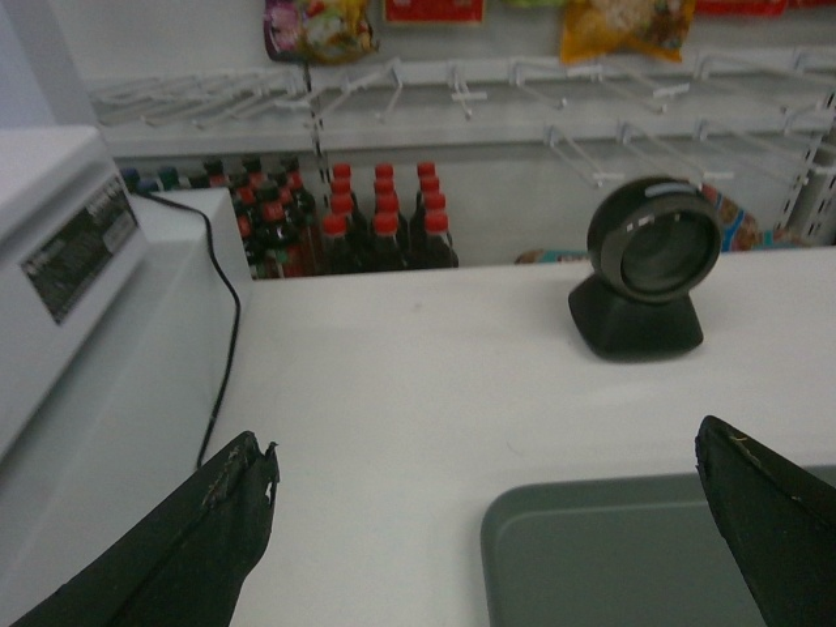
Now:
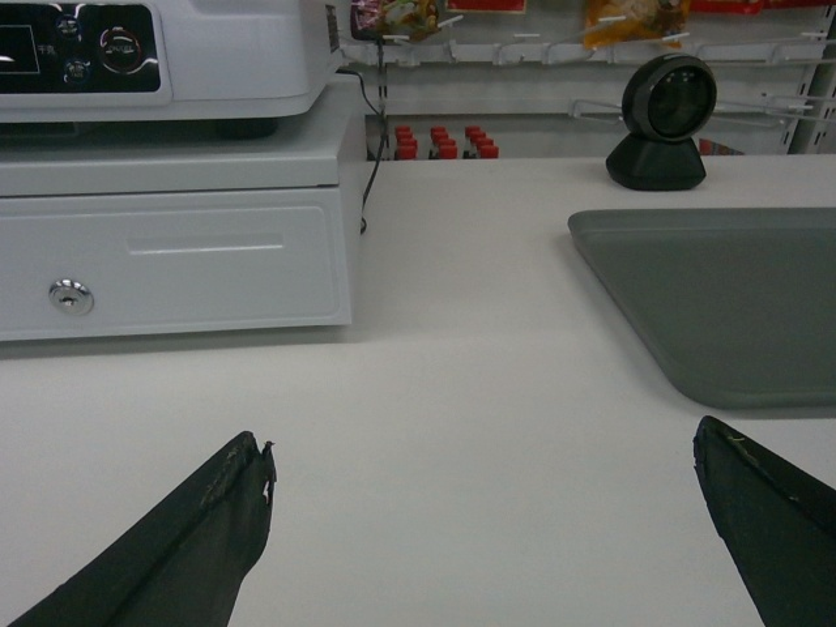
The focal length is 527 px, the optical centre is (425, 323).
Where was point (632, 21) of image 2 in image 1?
[621, 31]
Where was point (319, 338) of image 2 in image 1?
out of view
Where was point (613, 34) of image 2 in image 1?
[597, 45]
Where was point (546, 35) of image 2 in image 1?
[514, 48]
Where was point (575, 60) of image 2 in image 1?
[550, 79]
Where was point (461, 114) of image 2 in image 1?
[413, 146]
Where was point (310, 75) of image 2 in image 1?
out of view
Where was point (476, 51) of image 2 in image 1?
[426, 71]
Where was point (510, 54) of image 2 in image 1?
[468, 73]
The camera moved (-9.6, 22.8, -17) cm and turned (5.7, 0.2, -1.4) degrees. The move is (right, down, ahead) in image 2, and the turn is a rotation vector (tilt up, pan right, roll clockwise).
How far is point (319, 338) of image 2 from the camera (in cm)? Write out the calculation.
Same point in image 1: out of view, so can't triangulate
Depth by eye ~ 32.4 cm
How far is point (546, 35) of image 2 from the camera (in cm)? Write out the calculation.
Same point in image 1: (514, 48)
Lens distortion: small
With the camera's turn undone = (514, 48) rotated by (-5.7, -0.2, 1.4) degrees = (514, 114)
Disparity in y = 114 - 35 = 79 px
Pixels from centre = 114 - 323 = -209 px
Depth = (focal length * move down - pixels from centre * move ahead) / disparity = (527 * 22.8 - (-209) * (-17)) / 79 = (12015.6 - 3553) / 79 = 8462.6 / 79 = 107.1 cm
